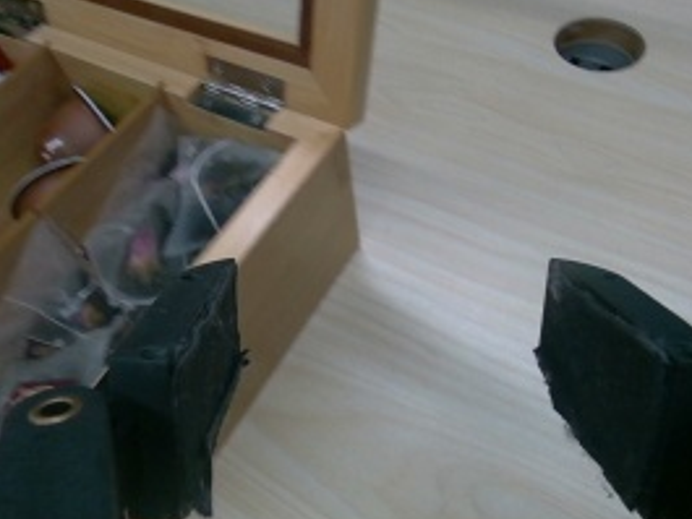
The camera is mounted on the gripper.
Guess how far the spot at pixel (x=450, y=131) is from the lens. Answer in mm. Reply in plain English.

I'd say 299 mm.

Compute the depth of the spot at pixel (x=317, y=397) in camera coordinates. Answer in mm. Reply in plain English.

The camera is 226 mm from the spot at pixel (x=317, y=397).

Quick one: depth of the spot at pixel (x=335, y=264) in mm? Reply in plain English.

About 248 mm.

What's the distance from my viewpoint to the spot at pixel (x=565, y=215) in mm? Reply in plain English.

Looks like 263 mm.

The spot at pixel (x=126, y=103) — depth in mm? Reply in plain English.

The depth is 244 mm.

